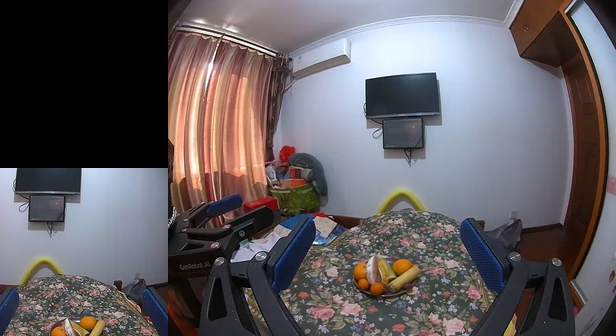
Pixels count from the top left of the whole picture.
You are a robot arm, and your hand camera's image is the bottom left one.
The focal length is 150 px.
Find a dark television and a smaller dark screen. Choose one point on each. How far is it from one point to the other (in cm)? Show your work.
Dark television: at (48, 175), depth ~ 147.7 cm
Smaller dark screen: at (47, 208), depth ~ 153.6 cm
Difference across the image ~ 37.5 cm
Depth difference = 153.6 - 147.7 = 5.9 cm
Total distance = sqrt(difference across the image**2 + depth difference**2) = sqrt(37.5**2 + 5.9**2) = 38.0 cm
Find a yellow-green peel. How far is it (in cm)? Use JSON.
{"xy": [71, 331], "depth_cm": 41.5}
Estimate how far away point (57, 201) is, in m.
1.54
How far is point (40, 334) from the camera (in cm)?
45.4
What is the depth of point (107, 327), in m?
0.52
